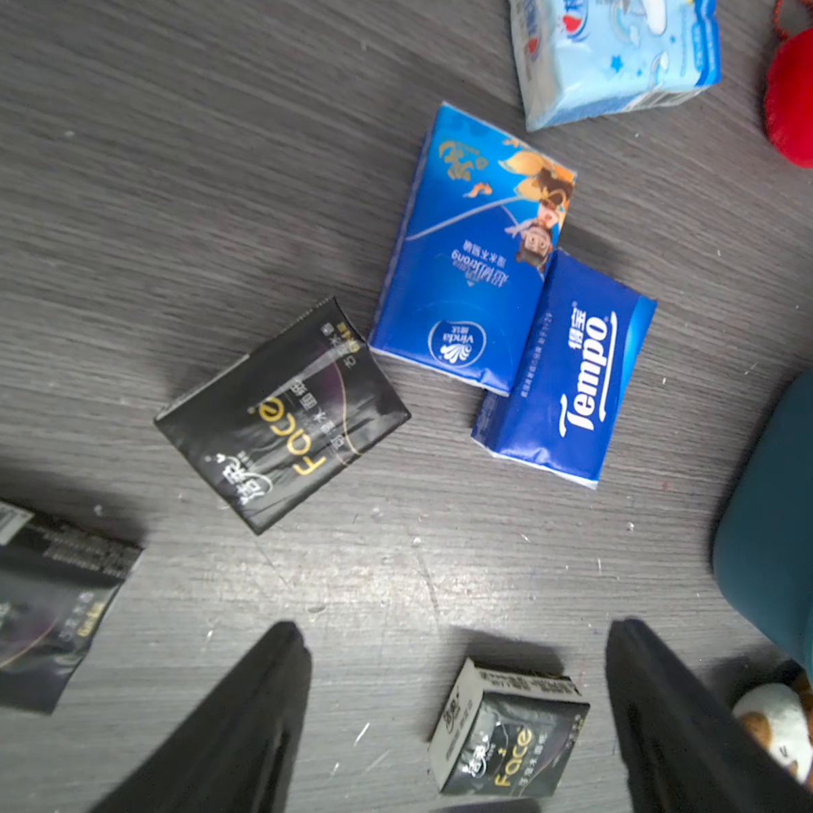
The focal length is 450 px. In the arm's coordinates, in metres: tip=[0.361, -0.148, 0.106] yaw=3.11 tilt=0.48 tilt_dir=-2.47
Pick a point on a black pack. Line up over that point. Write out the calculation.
Black pack: pixel (278, 416)
Spot straight below the gripper: (362, 494)
Error right in the picture ≈ -0.029 m
Error up in the picture ≈ 0.036 m
Picture right, in the arm's axes = (cos(yaw), sin(yaw)) = (cos(3.11), sin(3.11)) = (-1.000, 0.032)
Picture up, in the arm's axes = (-sin(yaw), cos(yaw)) = (-0.032, -1.000)
Move = error right × picture right + error up × picture up = -0.029 × (-1.000, 0.032) + 0.036 × (-0.032, -1.000) = (0.028, -0.037) m
Goal = tip + move = (0.361, -0.148) + (0.028, -0.037) = (0.389, -0.185) m
Distance to move = √(0.028² + (-0.037)²) = 0.046 m
Lined up before the move (within 0.02 m)? 0.046 ≥ 0.02, so no
